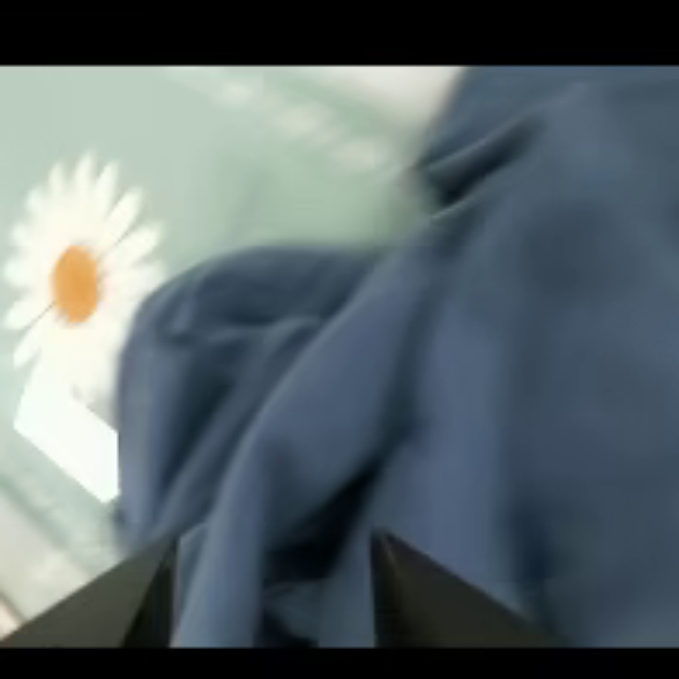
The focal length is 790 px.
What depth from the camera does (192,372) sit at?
0.33 metres

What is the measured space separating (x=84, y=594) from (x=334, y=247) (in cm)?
22.0

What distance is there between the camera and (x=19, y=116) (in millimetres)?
443

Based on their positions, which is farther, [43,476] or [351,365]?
[43,476]

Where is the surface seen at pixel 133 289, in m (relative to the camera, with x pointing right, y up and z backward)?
(-0.106, 0.026, -0.405)

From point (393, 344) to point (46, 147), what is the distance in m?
0.26

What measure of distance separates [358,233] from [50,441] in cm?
22.9

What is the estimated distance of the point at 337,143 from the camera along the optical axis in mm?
341

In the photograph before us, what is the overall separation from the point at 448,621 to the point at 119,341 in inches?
12.01

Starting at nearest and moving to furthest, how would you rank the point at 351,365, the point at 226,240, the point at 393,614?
the point at 393,614 < the point at 351,365 < the point at 226,240

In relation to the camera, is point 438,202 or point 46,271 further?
point 46,271

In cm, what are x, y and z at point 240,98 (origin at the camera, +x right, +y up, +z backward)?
(-4.5, 10.9, -36.6)

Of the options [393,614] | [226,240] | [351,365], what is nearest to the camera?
[393,614]

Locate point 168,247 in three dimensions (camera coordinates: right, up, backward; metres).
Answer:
(-0.086, 0.046, -0.395)

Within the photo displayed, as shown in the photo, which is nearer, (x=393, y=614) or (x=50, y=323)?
(x=393, y=614)

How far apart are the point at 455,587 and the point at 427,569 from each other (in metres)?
0.01

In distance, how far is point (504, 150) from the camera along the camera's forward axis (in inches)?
11.83

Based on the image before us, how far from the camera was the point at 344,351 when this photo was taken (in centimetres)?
27.0

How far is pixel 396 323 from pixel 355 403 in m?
0.03

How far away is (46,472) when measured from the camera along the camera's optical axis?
1.465 ft

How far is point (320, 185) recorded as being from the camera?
1.135 feet

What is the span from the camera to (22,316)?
45.2 cm

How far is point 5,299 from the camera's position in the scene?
46.4 cm
